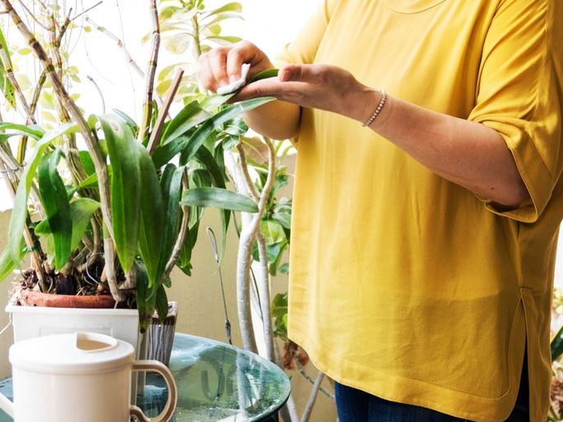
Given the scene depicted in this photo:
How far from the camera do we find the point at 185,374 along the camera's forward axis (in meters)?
1.34

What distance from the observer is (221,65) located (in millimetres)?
1043

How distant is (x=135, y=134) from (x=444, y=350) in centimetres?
51

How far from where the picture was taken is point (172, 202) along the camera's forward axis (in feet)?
3.37

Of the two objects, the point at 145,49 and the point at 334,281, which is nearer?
the point at 334,281

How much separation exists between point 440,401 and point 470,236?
8.3 inches

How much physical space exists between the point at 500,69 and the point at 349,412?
52cm

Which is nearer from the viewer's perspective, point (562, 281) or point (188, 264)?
point (188, 264)

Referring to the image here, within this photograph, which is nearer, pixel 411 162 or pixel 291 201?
pixel 411 162

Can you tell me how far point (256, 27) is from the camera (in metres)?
2.57

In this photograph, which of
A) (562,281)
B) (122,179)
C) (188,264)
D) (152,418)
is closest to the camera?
(122,179)

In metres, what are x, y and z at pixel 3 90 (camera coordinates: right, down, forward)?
(-0.38, -0.17, 1.11)

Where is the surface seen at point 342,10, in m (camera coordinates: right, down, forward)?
(0.09, -0.29, 1.18)

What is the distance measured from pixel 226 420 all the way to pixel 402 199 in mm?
404

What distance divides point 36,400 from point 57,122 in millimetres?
572

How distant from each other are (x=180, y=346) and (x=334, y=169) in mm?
543

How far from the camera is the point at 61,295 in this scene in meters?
1.06

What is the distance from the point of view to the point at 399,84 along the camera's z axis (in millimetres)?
1031

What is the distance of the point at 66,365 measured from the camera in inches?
35.2

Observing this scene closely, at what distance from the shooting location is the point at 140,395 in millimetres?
1182

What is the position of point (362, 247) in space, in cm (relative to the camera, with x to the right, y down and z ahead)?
(11, 5, 107)

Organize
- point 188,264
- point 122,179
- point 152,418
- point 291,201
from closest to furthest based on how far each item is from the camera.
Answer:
1. point 122,179
2. point 152,418
3. point 188,264
4. point 291,201

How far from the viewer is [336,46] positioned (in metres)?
1.14
